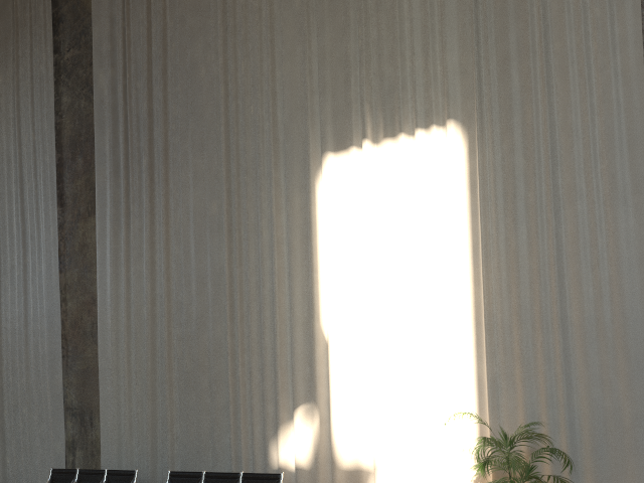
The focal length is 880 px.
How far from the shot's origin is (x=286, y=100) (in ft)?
35.8

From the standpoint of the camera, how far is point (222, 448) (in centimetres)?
1090

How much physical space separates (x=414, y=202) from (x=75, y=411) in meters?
6.42

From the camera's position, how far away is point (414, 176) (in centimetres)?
980

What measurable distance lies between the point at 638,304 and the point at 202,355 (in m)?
5.47

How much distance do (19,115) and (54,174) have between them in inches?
55.3

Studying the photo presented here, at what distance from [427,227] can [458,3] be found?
2299mm

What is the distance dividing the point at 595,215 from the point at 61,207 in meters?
8.39

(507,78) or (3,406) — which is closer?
(507,78)

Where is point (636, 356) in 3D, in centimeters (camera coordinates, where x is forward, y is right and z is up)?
(804, 282, -104)

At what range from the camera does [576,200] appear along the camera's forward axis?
858 centimetres

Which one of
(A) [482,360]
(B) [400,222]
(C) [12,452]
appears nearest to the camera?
(A) [482,360]

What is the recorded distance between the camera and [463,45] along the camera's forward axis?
9.60m

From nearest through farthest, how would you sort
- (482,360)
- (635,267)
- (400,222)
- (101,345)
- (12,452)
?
(635,267) < (482,360) < (400,222) < (101,345) < (12,452)

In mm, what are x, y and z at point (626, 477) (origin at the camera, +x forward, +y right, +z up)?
(7925, 2758, -2125)

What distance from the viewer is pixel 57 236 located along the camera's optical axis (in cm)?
1347

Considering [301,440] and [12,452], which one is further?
[12,452]

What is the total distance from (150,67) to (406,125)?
4.36 metres

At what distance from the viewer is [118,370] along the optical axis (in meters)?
12.3

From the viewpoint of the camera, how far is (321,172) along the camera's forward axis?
1057 cm

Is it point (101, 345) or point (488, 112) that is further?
point (101, 345)

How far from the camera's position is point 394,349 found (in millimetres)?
9553

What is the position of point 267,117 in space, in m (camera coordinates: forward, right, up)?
(11.15, -0.68, 1.49)
